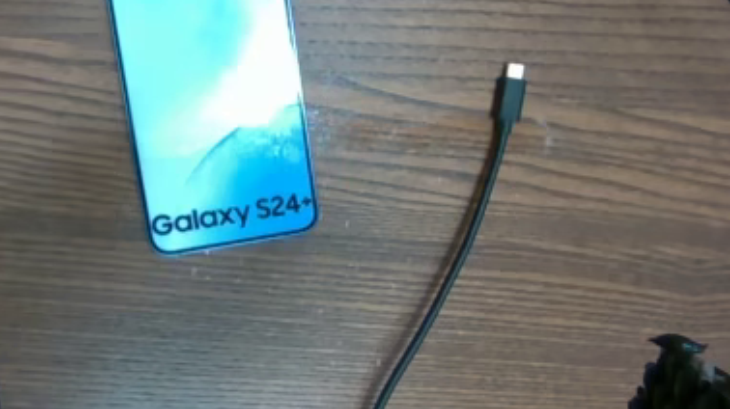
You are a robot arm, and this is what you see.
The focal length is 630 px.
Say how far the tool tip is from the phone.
19.2 cm
